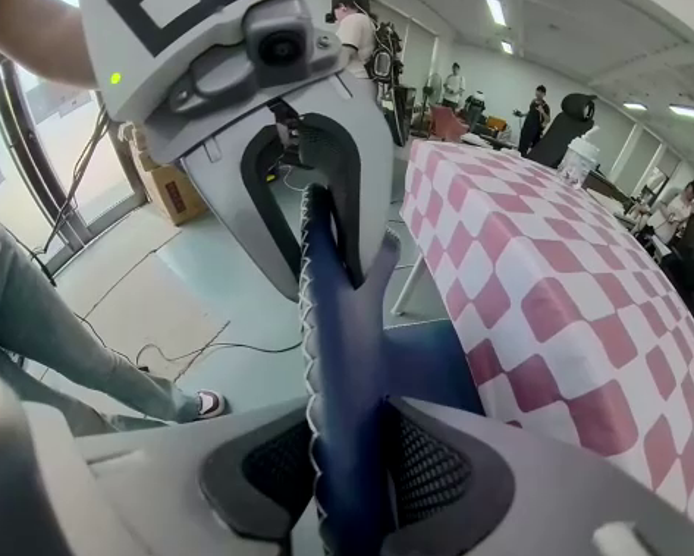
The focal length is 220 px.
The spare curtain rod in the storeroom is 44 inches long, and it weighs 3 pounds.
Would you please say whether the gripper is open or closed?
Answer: The gripper is closed on a dark blue item with a pale scalloped edge.
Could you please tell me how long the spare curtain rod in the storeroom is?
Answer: The spare curtain rod is 44 inches long.
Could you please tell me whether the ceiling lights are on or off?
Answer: The ceiling lights are on.
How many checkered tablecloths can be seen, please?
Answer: Just one.
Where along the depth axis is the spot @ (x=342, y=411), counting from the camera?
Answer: roughly 8.5 cm
